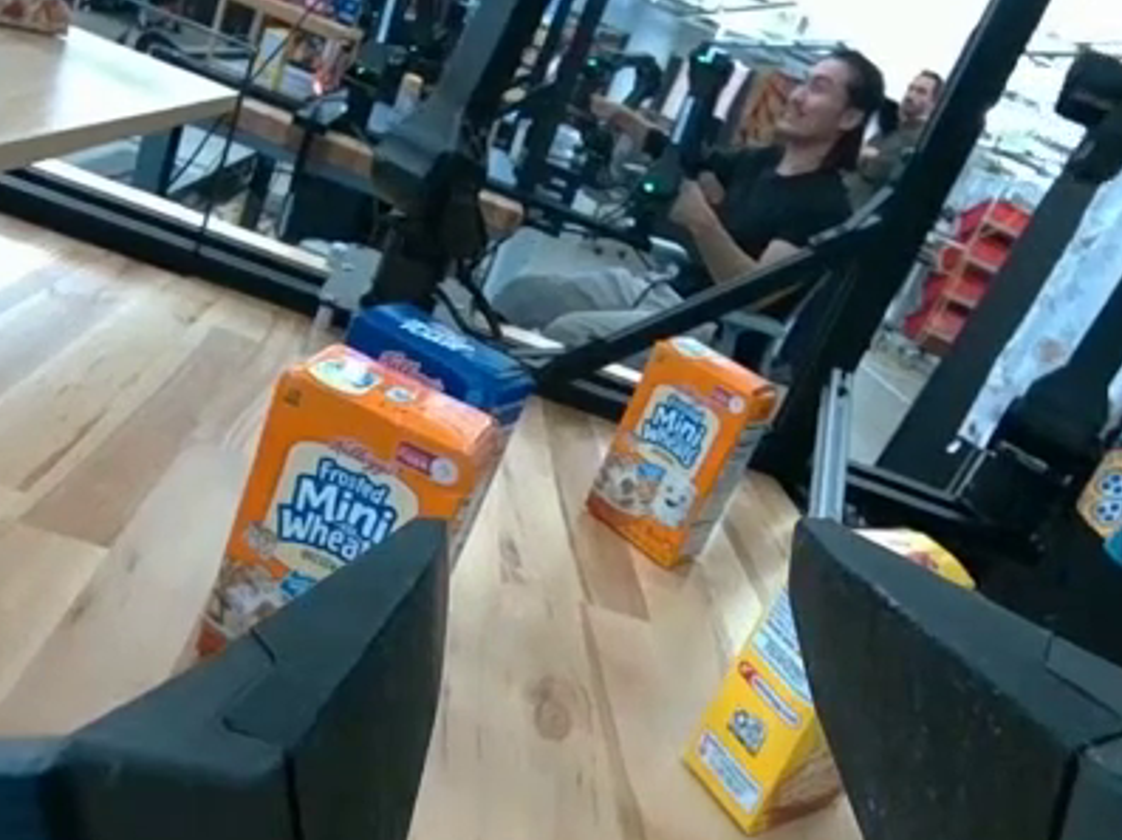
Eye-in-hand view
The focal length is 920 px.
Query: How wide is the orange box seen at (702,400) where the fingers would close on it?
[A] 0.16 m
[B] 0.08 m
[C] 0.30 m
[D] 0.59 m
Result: B
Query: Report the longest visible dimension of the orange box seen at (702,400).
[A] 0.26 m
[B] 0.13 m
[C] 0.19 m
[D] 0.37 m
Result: B
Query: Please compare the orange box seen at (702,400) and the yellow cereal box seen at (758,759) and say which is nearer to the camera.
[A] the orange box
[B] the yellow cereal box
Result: B
